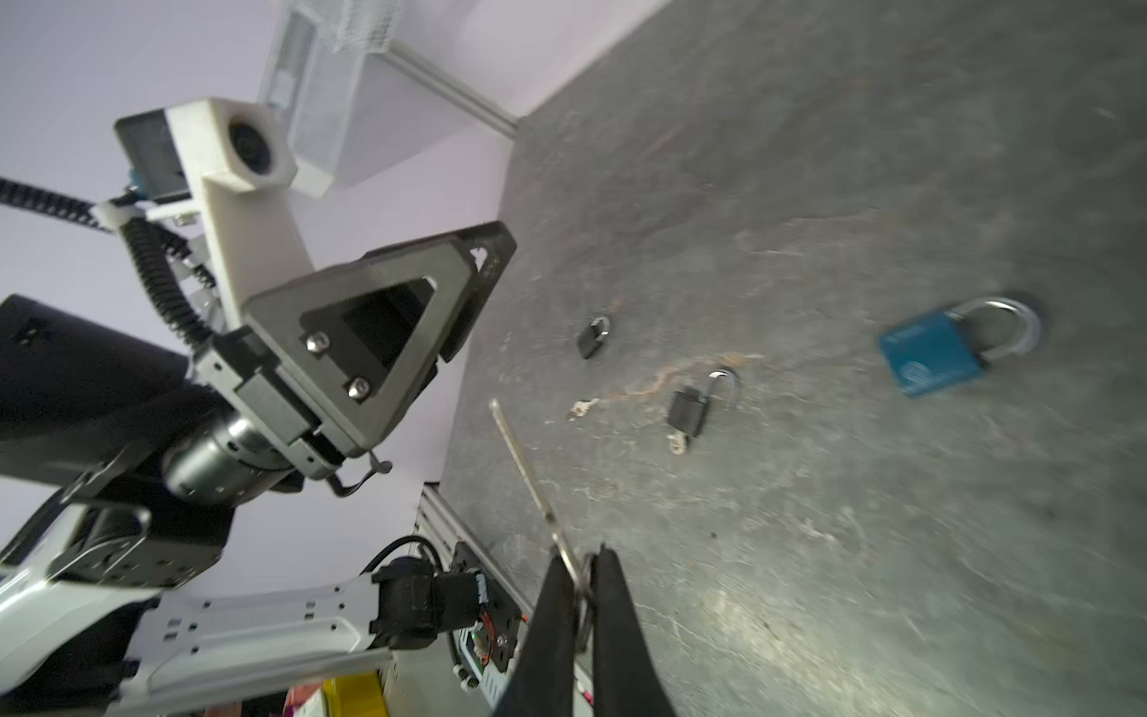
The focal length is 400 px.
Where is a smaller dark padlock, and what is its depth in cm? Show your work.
Pixel: (591, 337)
Endpoints: (579, 351), (609, 320)
Apparent span = sqrt((609 - 579)^2 + (351 - 320)^2) = 43 px
Physical span ≈ 5.1 cm
Depth = focal length * physical span / apparent span = 400 * 5.1 / 43 = 47.4 cm
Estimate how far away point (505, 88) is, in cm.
77.3
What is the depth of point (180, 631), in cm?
36.1
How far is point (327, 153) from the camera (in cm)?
55.4
